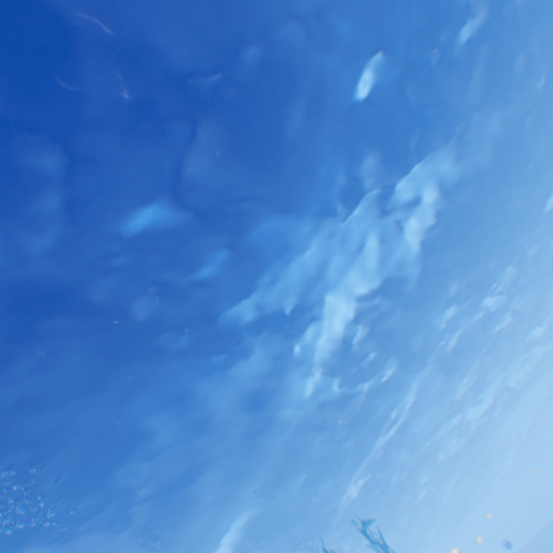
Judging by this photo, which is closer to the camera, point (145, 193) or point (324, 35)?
point (145, 193)

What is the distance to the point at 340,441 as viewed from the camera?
21130 mm

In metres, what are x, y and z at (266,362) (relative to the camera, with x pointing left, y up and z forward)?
(0.35, -2.76, 14.71)

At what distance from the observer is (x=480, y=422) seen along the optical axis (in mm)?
35489

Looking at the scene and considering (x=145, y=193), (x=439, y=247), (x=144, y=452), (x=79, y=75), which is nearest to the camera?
(x=79, y=75)

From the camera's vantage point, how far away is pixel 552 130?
2038cm

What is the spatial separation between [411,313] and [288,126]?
1113cm

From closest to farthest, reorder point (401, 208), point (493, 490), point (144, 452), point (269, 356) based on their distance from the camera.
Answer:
point (144, 452)
point (269, 356)
point (401, 208)
point (493, 490)

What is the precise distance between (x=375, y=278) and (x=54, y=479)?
11850mm

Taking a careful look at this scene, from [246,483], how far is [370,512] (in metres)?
15.7

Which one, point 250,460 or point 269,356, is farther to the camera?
point 250,460

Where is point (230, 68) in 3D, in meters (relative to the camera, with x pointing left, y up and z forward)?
(0.97, 3.97, 9.67)

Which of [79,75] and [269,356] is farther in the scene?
[269,356]

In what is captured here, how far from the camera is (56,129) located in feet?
25.7

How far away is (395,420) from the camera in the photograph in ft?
80.0

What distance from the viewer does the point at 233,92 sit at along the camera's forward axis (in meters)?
9.94

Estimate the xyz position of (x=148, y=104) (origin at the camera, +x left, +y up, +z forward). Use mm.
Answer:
(2385, 3090, 8789)

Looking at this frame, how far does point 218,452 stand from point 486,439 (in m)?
31.7

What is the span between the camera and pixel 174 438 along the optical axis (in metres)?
13.3

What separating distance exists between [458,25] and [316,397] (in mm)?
12090

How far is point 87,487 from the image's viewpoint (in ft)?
38.4

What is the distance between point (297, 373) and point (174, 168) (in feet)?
29.6

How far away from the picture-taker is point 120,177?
894 centimetres
